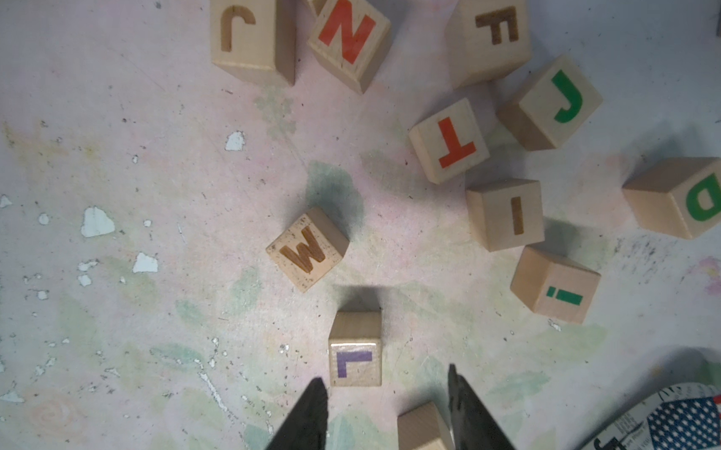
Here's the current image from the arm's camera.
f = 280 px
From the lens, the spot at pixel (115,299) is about 19.7 cm away.
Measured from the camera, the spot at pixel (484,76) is 14.1 cm away.
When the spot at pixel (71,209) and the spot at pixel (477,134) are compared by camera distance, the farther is the spot at pixel (71,209).
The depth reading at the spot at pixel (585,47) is 14.9 cm.
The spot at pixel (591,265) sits 17.2 cm from the camera.
